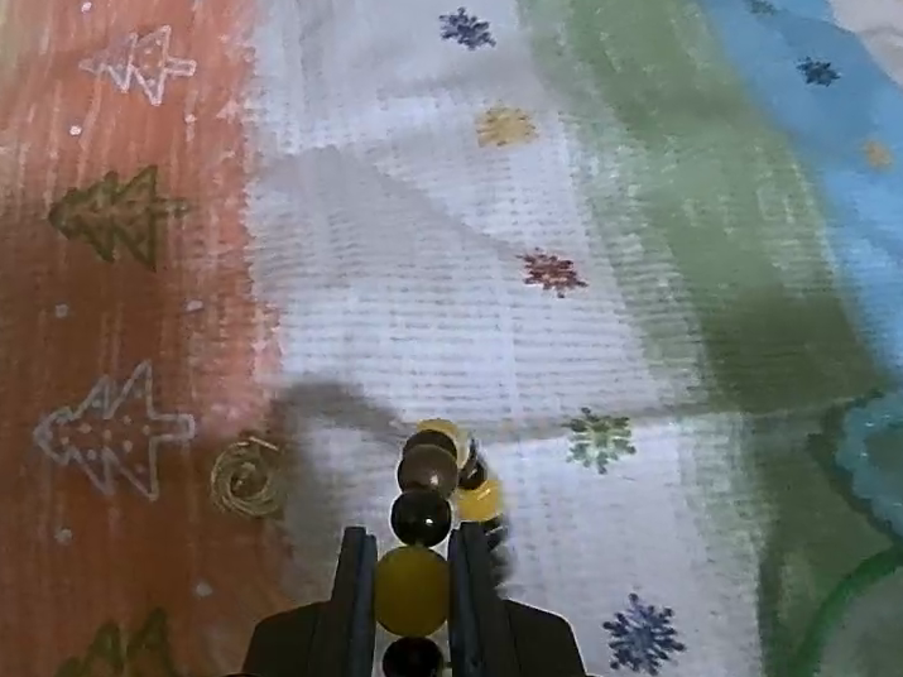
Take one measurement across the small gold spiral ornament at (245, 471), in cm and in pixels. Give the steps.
True size: about 2.2 cm
Opposite edges: (244, 517), (247, 433)
Apparent size = sqrt((247 - 244)^2 + (517 - 433)^2) = 84 px
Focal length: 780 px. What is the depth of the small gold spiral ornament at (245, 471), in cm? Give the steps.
Depth = focal length * true size / apparent size = 780 * 2.2 / 84 = 20.4 cm
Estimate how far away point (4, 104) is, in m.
0.232
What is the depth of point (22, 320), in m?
0.201
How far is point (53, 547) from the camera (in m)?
0.177
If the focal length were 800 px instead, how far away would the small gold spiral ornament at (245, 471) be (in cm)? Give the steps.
Depth = focal length * true size / apparent size = 800 * 2.2 / 84 = 21.0 cm
